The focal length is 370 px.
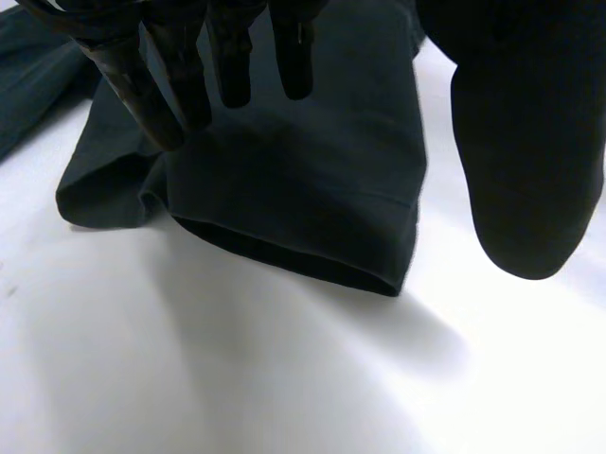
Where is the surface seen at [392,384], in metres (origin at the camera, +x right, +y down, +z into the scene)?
(0.071, 0.124, 0.296)

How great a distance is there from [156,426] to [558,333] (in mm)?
341

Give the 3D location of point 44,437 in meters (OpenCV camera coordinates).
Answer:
(-0.185, 0.148, 0.263)

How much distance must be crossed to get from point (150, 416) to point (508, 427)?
27.4 cm

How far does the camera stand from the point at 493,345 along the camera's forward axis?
317mm

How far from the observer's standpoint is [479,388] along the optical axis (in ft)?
0.981

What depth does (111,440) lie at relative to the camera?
0.867 ft

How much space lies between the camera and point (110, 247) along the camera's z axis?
0.339m

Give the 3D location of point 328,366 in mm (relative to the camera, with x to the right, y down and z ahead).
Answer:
(20, 110, 300)

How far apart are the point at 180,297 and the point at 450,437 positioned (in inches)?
9.56

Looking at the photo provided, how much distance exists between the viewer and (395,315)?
1.066 feet

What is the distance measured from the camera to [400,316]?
0.325m

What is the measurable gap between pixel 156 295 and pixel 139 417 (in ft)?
0.311

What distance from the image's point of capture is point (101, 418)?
0.888ft

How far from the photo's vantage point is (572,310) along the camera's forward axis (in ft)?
1.104

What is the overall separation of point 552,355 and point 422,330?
113mm

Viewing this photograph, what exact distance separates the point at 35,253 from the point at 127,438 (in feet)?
0.603

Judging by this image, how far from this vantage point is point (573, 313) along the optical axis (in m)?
0.335
